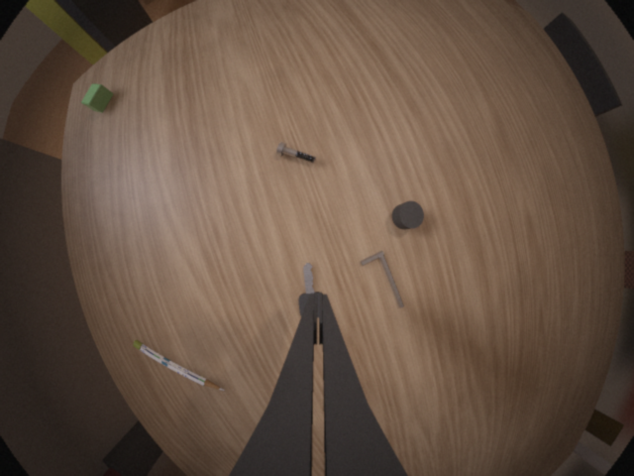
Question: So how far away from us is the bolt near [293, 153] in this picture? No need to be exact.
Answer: Around 18 cm

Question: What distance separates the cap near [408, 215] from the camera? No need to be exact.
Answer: Around 17 cm

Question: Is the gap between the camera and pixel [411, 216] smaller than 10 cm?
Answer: No

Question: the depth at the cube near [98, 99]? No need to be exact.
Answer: Around 16 cm

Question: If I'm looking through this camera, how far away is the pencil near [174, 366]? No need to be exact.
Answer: Around 17 cm

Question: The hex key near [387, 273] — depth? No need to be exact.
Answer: Around 18 cm

